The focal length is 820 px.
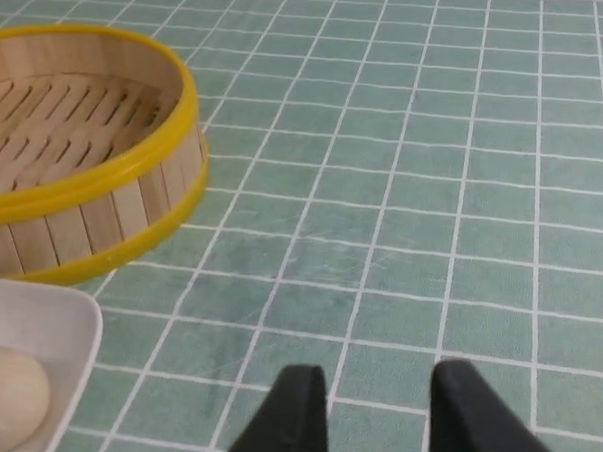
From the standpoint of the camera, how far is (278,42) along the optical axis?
719 millimetres

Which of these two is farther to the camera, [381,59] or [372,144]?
[381,59]

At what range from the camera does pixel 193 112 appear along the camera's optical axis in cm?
50.9

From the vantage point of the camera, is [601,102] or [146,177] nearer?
[146,177]

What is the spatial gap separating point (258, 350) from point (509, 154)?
0.243m

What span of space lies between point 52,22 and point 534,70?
44.1 cm

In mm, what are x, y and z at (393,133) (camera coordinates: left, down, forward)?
(-67, -68, 594)

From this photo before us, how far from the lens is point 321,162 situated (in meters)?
0.569

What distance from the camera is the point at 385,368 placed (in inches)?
16.42

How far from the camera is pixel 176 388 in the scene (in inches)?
16.30

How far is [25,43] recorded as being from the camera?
2.004ft

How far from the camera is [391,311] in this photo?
17.69 inches

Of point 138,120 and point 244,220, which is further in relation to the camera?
point 138,120

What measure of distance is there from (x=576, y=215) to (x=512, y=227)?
4.3 centimetres

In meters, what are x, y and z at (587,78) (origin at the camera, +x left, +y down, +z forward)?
(-0.228, -0.118, 0.643)

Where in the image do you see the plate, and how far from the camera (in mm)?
(52,324), 433 mm

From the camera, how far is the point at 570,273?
46.6cm

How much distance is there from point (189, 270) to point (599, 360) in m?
0.233
